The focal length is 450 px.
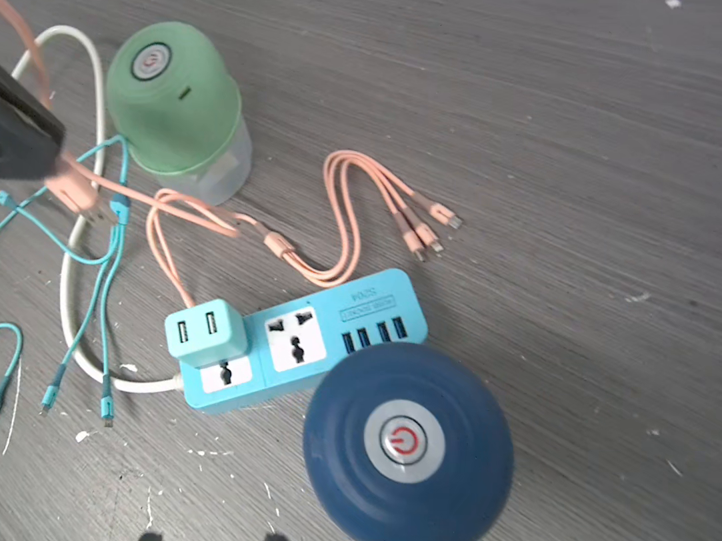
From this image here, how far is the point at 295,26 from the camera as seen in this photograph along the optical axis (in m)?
0.424

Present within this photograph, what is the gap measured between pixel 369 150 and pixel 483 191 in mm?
87

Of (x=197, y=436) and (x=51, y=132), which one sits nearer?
(x=51, y=132)

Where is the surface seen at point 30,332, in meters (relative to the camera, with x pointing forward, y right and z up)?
(0.326, -0.283, -0.049)

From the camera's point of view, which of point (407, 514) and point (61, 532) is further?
point (61, 532)

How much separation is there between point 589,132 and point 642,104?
0.036m

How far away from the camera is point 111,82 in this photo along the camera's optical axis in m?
0.271

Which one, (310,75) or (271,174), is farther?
(310,75)

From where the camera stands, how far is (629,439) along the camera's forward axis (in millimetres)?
289

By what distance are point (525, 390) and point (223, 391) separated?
0.182 meters

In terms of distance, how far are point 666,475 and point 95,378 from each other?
35.6 centimetres

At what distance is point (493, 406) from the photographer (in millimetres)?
198

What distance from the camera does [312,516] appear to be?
0.899 feet

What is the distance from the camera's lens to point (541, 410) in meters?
0.296

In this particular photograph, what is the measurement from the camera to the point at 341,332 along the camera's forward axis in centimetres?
28.4

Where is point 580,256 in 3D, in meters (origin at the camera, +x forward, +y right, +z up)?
(0.330, 0.129, 0.006)

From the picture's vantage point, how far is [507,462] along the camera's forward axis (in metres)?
0.188
